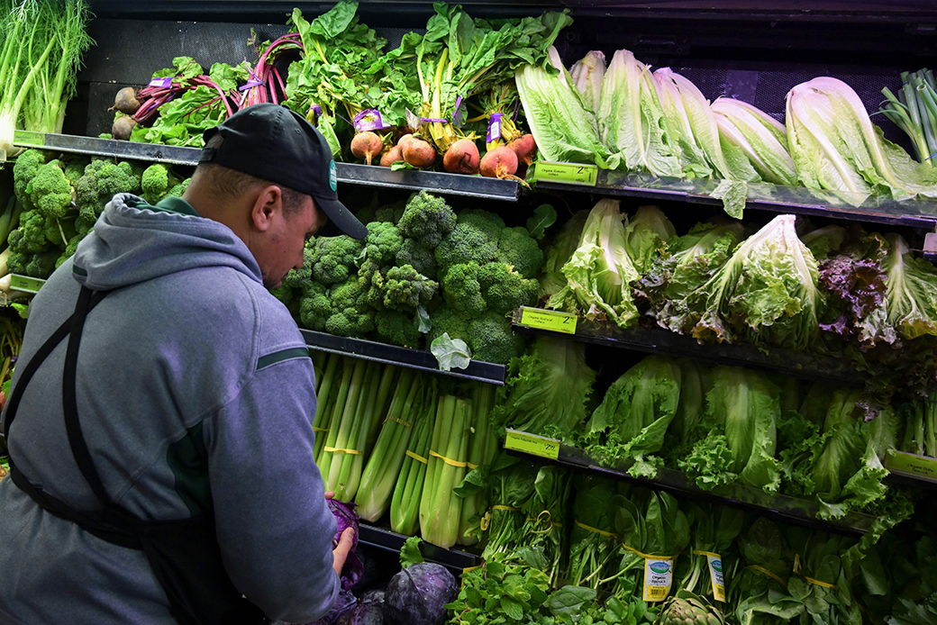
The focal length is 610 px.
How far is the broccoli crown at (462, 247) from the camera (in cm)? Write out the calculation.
Endpoints: (434, 255), (496, 240)
Physical size ≈ 25.3 cm
Size in pixels = sqrt((496 - 434)^2 + (255 - 240)^2) = 64 px
Depth = focal length * physical size / size in pixels = 610 * 25.3 / 64 = 241.1 cm
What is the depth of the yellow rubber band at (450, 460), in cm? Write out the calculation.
Endpoints: (429, 453), (466, 466)
Physical size ≈ 17.1 cm
Size in pixels = sqrt((466 - 429)^2 + (466 - 453)^2) = 39 px
Depth = focal length * physical size / size in pixels = 610 * 17.1 / 39 = 267.5 cm
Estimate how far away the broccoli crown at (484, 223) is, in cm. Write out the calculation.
Endpoints: (460, 211), (501, 231)
Physical size ≈ 19.0 cm
Size in pixels = sqrt((501 - 460)^2 + (231 - 211)^2) = 46 px
Depth = focal length * physical size / size in pixels = 610 * 19.0 / 46 = 252.0 cm
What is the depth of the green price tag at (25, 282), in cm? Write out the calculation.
Endpoints: (10, 275), (45, 281)
Physical size ≈ 19.8 cm
Size in pixels = sqrt((45 - 10)^2 + (281 - 275)^2) = 36 px
Depth = focal length * physical size / size in pixels = 610 * 19.8 / 36 = 335.5 cm
